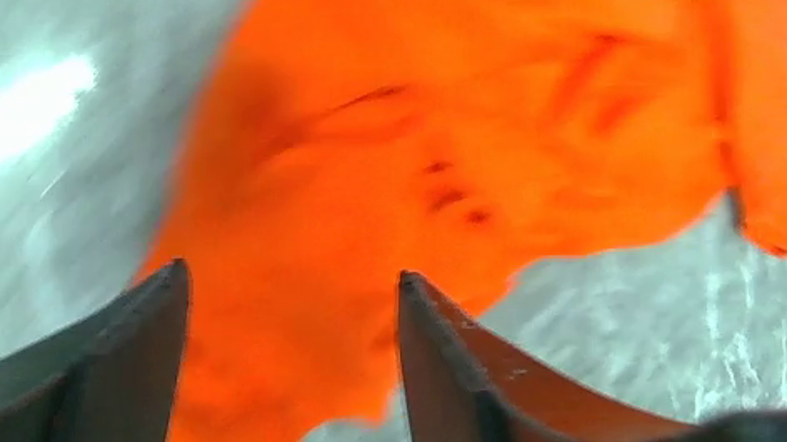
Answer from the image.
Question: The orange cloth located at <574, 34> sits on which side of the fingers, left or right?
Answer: right

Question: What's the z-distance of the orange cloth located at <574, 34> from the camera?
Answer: 284 millimeters

